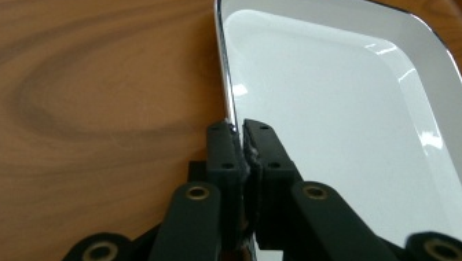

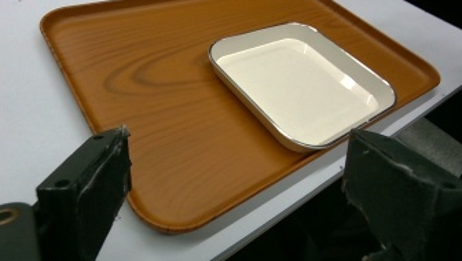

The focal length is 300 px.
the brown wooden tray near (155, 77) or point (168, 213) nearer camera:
Point (168, 213).
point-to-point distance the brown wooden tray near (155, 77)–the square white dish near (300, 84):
14.7 cm.
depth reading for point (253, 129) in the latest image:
25.9 cm.
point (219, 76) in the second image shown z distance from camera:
28.6 cm.
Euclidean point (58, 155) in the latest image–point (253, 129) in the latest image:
15.3 cm.
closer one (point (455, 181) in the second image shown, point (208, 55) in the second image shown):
Point (455, 181) in the second image shown.
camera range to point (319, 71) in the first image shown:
15.6 cm.
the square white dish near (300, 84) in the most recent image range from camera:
31.4 cm.
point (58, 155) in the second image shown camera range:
20.3 cm.
